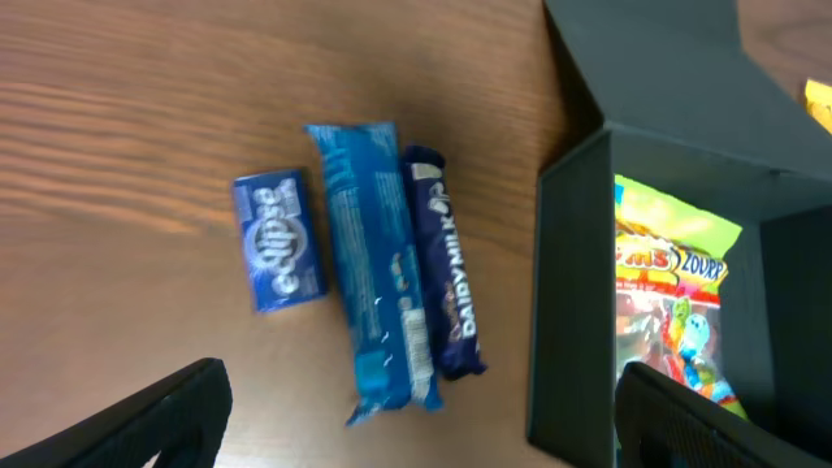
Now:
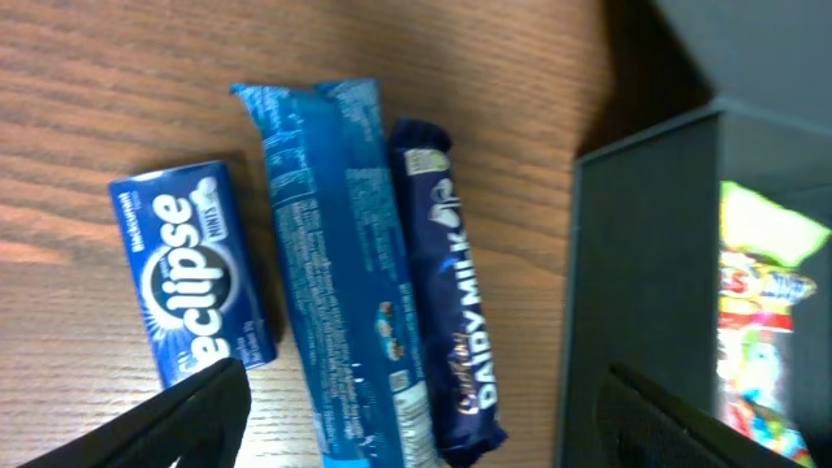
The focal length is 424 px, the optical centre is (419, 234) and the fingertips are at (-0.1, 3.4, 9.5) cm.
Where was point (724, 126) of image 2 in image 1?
[612, 141]
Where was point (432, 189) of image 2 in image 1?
[429, 188]
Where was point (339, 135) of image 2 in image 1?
[370, 152]
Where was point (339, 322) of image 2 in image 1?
[367, 265]
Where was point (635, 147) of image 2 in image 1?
[570, 162]
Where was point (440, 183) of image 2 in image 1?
[435, 185]
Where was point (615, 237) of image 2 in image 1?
[561, 225]
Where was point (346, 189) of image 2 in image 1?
[373, 183]
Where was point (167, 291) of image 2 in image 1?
[261, 246]
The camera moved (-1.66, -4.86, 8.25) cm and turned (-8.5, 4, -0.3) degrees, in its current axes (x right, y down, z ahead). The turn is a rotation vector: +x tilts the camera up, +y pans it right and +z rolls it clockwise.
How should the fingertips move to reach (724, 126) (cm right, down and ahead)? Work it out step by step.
Same point in image 1: (612, 141)
Lens distortion: small
With the camera's turn undone = (612, 141) rotated by (8.5, -4, 0.3) degrees = (586, 77)
Disparity in x = 586 - 724 = -138 px
Pixels from centre = 586 - 419 = 167 px
Depth = (focal length · move right - pixels from centre · move ahead) / disparity = (424 · (-1.66) - 167 · 8.25) / (-138) = (-703.84 - 1377.75) / (-138) = -2081.59 / (-138) = 15.1 cm
Right of the camera = (x - centre x) · depth / focal length = (724 - 419) · 15.1 / 424 = 10.9 cm
Down from the camera = (y - centre y) · depth / focal length = (126 - 234) · 15.1 / 424 = -3.8 cm
From the fingertips = (right, down, depth) - fingertips = (10.9, -3.8, 15.1) - (-0.1, 3.4, 9.5) = (11.0, -7.2, 5.6) cm
Between the fingers? no
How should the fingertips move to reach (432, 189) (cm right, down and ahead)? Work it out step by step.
Same point in image 1: (429, 188)
Lens distortion: small
With the camera's turn undone = (429, 188) rotated by (8.5, -4, 0.3) degrees = (400, 123)
Disparity in y = 123 - 189 = -66 px
Pixels from centre = 123 - 234 = -111 px
Depth = (focal length · move down - pixels from centre · move ahead) / disparity = (424 · (-4.86) - (-111) · 8.25) / (-66) = (-2060.64 - (-915.75)) / (-66) = -1144.89 / (-66) = 17.3 cm
Right of the camera = (x - centre x) · depth / focal length = (432 - 419) · 17.3 / 424 = 0.5 cm
Down from the camera = (y - centre y) · depth / focal length = (189 - 234) · 17.3 / 424 = -1.8 cm
From the fingertips = (right, down, depth) - fingertips = (0.5, -1.8, 17.3) - (-0.1, 3.4, 9.5) = (0.6, -5.2, 7.8) cm
Between the fingers? no
